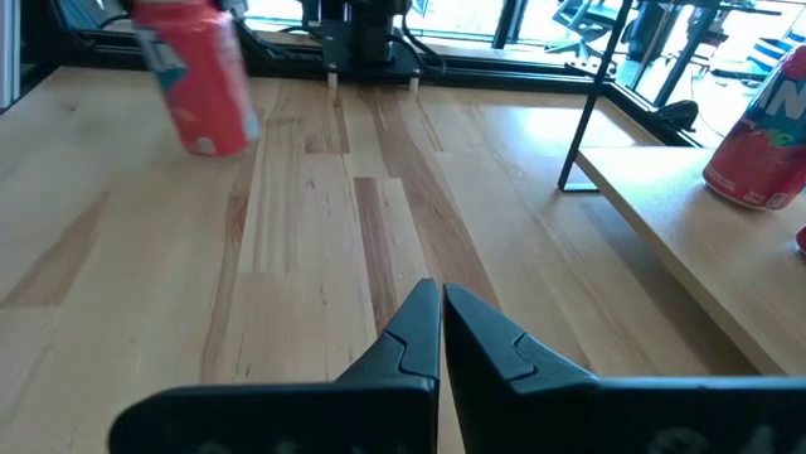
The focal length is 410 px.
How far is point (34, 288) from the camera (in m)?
0.244
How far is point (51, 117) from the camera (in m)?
0.384
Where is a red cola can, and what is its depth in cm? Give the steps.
Position in the image: (185, 33)
Edges: (159, 84), (242, 63)
Apparent span = √((242 - 159)² + (84 - 63)²) = 86 px
Real span ≈ 6.4 cm
Distance = focal length · real span / apparent span = 410 · 6.4 / 86 = 30.5 cm
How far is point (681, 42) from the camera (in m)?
3.375
